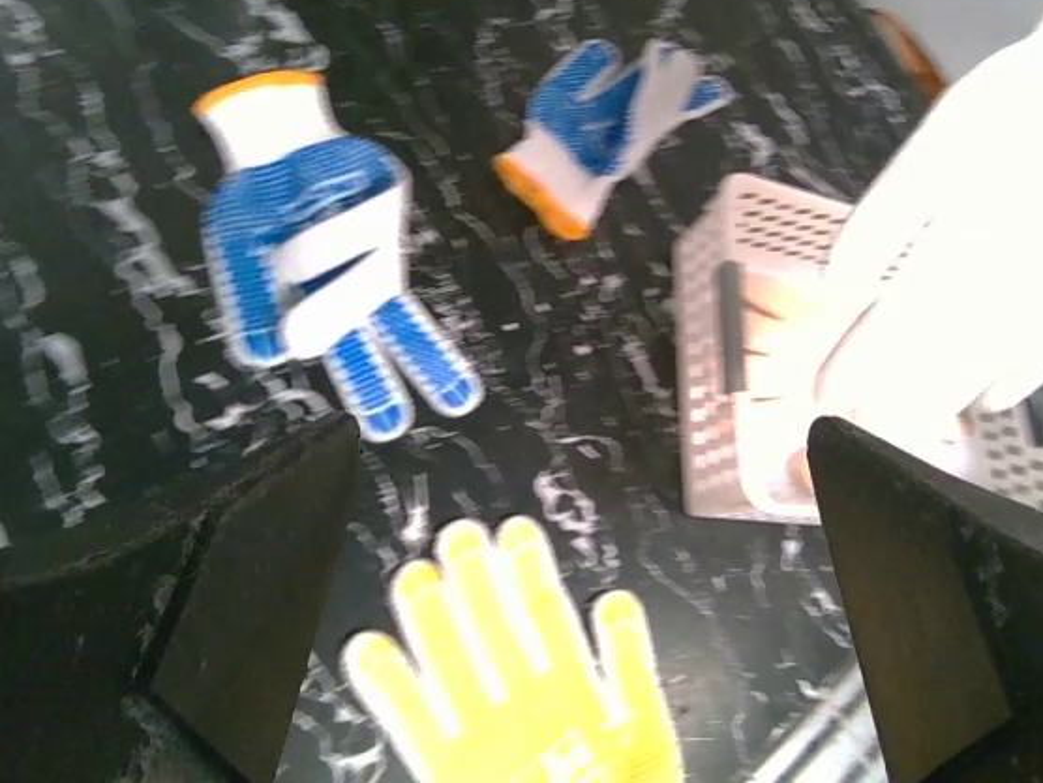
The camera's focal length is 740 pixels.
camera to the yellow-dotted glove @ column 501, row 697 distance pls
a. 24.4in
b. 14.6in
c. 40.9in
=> b
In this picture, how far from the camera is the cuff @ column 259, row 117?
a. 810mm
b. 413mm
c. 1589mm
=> b
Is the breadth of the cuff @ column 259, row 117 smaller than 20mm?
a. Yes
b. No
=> b
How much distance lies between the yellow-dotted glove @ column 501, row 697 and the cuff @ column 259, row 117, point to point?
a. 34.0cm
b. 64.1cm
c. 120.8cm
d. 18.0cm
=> a
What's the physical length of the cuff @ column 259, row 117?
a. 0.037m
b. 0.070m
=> b
